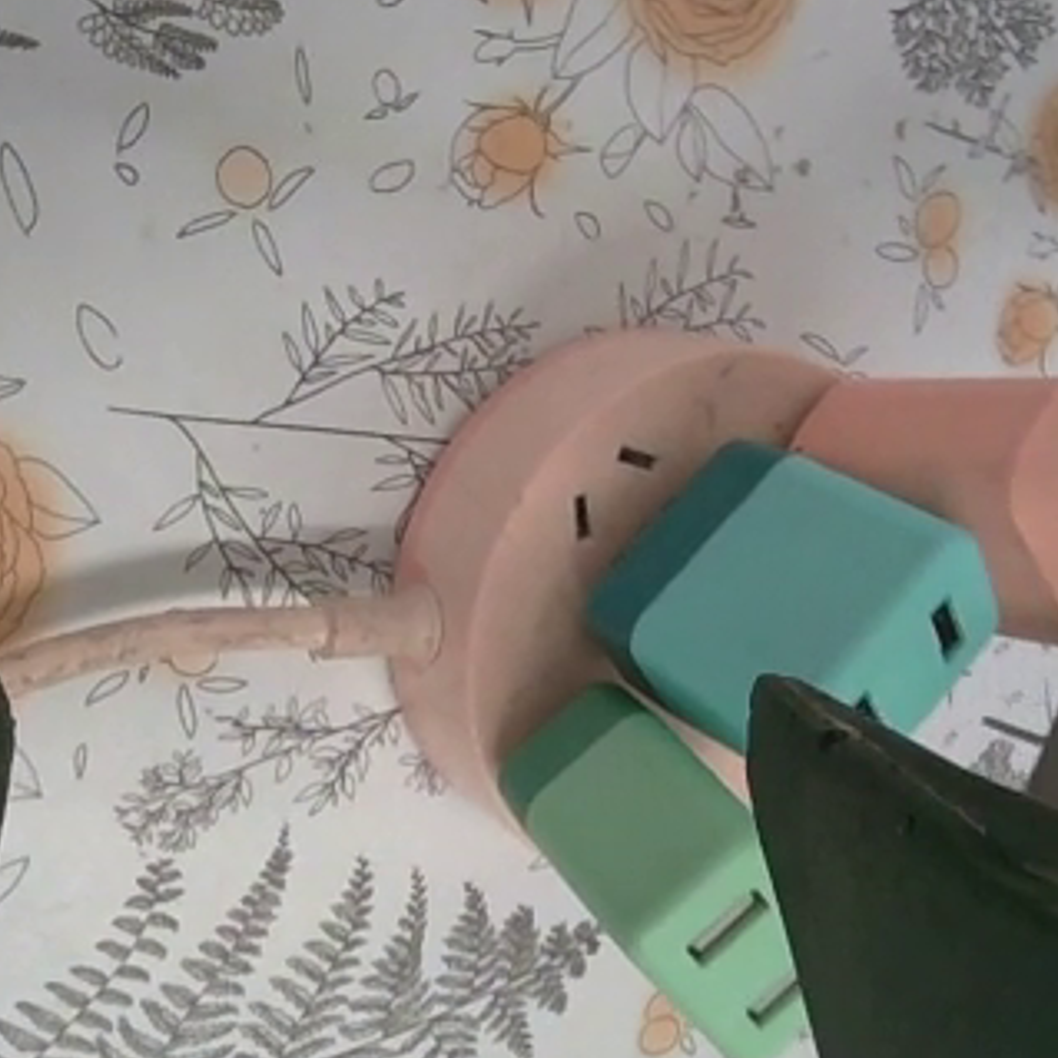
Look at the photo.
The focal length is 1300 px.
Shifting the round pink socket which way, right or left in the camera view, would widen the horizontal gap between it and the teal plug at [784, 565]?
Left.
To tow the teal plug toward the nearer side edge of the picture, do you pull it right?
Yes.
